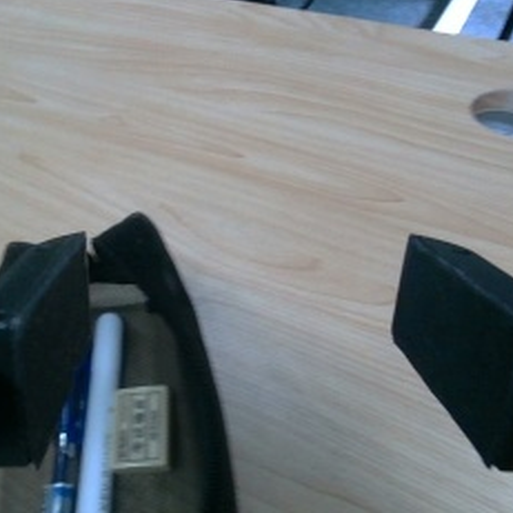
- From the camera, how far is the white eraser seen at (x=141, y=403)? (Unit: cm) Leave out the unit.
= 20.9
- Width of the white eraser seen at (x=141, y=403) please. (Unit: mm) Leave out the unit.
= 23
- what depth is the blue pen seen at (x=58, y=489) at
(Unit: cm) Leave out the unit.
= 18.9
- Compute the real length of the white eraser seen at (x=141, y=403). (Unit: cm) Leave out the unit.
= 3.5
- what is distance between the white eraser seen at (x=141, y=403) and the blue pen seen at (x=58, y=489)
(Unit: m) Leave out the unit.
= 0.046
